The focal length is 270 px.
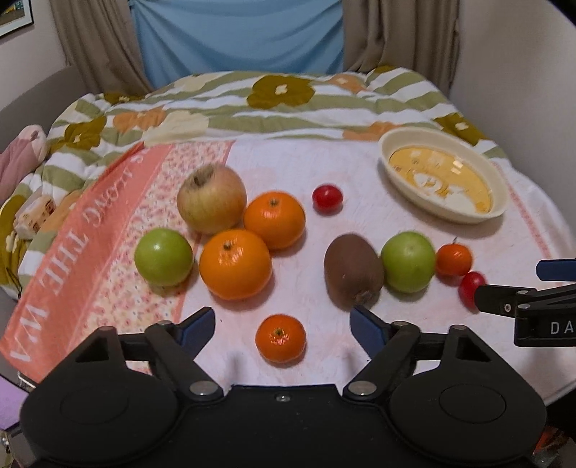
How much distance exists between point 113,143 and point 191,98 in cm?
38.6

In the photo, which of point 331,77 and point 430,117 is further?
point 331,77

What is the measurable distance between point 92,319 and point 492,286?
1.143 ft

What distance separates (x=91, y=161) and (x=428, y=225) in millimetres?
1046

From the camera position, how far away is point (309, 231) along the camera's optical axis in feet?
0.931

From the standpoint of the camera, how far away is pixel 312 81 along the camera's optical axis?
0.887 m

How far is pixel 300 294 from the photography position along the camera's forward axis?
0.784ft

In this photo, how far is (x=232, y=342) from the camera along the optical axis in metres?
0.213

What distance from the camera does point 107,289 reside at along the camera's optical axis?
0.244 metres

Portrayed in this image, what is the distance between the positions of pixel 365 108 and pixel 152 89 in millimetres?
1248

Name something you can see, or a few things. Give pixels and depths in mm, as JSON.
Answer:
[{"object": "cream bowl", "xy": [389, 144], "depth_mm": 350}, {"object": "green apple", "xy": [408, 261], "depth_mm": 205}, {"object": "brown kiwi", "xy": [354, 270], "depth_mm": 209}, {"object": "small orange", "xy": [281, 338], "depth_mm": 186}, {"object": "yellow apple", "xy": [211, 198], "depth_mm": 241}, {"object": "pink cloth", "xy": [288, 162], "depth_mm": 363}]

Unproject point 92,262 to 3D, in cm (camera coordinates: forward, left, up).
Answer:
(25.3, 22.0, -1.4)

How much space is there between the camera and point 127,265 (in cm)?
26.3

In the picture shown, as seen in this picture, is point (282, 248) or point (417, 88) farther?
point (417, 88)

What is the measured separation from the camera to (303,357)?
203 millimetres

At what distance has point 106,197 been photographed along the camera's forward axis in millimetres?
306

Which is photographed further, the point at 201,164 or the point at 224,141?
the point at 224,141

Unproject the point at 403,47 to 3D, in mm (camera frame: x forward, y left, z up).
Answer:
(939, -590, 1000)
